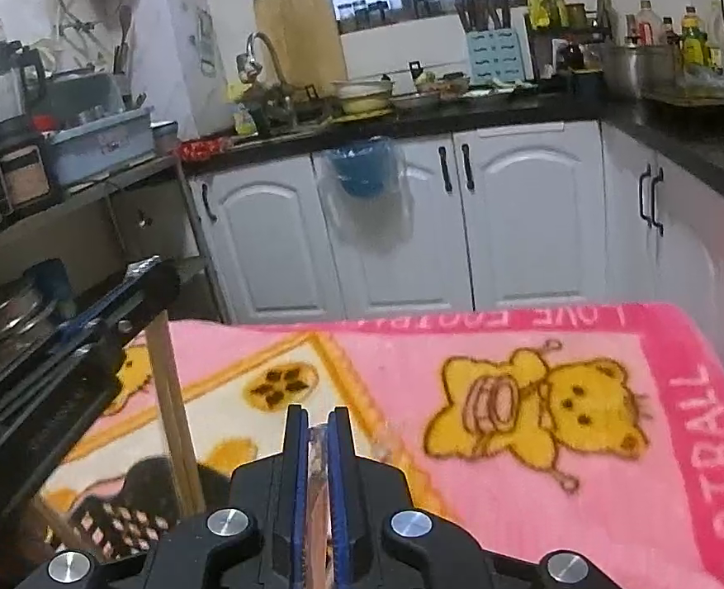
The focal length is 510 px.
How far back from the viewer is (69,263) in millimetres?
1474

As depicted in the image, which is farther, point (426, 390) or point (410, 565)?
point (426, 390)

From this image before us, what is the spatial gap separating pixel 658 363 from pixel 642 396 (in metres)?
0.06

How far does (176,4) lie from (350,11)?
0.68m

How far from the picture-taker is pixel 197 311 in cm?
170.2

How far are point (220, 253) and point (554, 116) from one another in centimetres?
112.1

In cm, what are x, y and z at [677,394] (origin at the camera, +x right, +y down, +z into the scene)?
(30.9, 9.5, 41.8)

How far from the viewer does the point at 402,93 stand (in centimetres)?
175.0

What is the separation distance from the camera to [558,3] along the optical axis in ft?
4.74

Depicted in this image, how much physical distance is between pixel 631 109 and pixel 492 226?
1.755ft

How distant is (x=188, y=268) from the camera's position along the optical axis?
5.184 feet

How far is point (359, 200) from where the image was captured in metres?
1.45

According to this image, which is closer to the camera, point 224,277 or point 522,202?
point 522,202

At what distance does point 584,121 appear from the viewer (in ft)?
3.92

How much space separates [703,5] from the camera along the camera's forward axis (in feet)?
3.88

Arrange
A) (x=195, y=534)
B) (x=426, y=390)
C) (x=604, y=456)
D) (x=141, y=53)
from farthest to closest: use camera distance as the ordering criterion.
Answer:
(x=141, y=53) → (x=426, y=390) → (x=604, y=456) → (x=195, y=534)

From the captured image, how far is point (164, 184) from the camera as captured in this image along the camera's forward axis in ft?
5.07

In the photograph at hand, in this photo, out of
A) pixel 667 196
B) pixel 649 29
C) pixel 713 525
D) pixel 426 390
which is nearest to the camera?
pixel 713 525

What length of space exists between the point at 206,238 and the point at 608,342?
1381mm

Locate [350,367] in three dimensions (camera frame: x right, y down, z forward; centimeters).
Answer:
(-1.3, 8.3, 58.0)

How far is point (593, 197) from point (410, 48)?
35.69 inches

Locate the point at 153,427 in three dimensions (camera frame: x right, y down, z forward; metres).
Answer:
(-0.236, 0.152, 0.529)

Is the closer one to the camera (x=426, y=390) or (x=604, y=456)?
(x=604, y=456)
